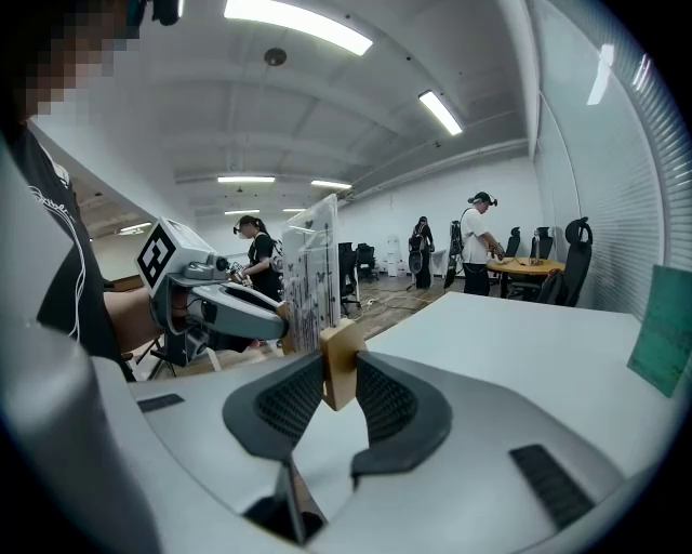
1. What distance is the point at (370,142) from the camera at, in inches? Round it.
139 in
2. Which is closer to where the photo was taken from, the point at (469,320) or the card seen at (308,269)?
the card seen at (308,269)
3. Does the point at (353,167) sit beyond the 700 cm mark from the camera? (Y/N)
N
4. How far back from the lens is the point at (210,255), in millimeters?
173 mm
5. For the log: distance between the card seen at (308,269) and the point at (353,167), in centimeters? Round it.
566 cm
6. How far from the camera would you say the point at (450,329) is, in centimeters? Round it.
52 cm
